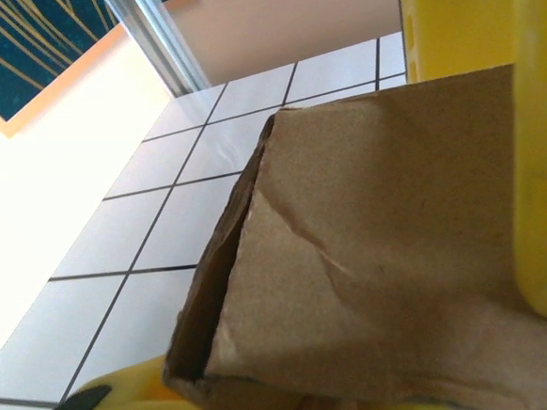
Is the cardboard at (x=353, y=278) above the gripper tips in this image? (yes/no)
Yes.
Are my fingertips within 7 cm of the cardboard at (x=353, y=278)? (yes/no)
Yes.
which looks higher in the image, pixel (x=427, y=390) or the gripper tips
The gripper tips.
